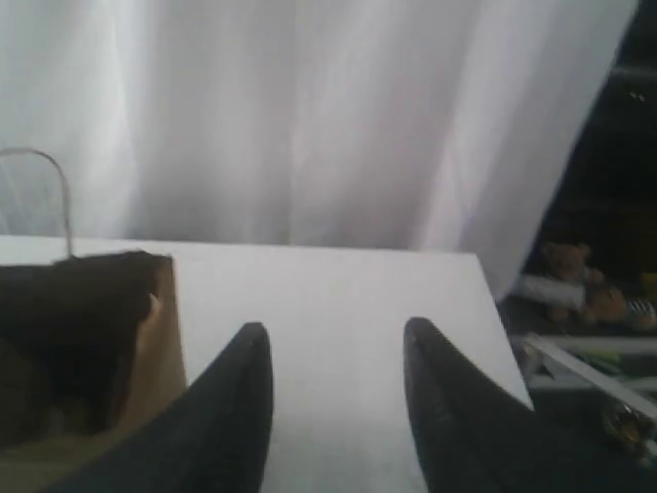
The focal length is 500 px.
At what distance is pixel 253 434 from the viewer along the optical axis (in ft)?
0.323

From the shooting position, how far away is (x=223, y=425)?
0.254ft

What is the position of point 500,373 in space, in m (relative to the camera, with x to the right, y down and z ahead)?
(0.217, 0.184, 0.638)

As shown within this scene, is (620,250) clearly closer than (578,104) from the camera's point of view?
No

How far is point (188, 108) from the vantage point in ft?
2.417

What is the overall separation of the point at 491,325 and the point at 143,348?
0.514 m

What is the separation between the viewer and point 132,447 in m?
0.072

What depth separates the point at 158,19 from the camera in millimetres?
656

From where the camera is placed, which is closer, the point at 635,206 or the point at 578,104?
the point at 578,104

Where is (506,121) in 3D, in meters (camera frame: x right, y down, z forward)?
(0.259, -0.151, 0.734)

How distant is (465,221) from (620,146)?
810 millimetres

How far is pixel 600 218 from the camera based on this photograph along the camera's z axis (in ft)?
5.132

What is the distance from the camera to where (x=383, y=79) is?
2.337 feet

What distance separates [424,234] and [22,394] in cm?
65.8

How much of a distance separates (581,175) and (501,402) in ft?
5.141

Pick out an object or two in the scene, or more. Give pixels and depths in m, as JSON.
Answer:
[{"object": "teddy bear", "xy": [564, 269], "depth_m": 1.448}]

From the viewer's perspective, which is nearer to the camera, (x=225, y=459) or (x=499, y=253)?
(x=225, y=459)

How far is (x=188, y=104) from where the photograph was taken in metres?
0.732
